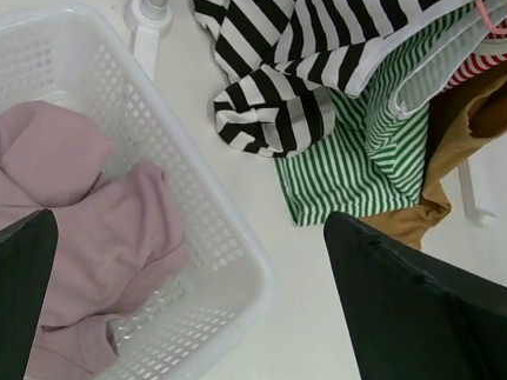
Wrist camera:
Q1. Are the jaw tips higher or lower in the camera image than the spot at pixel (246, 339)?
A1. The jaw tips are higher in the camera image.

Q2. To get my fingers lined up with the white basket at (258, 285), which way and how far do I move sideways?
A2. Taken left-right from the claw, the white basket is located 5.2cm to the right.

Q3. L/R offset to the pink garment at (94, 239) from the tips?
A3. The sideways correction needed to align the end effector with the pink garment is 9.3cm to the left.

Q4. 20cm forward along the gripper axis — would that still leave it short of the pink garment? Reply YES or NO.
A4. NO

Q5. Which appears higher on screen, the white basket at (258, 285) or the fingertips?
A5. The fingertips are higher in the camera image.

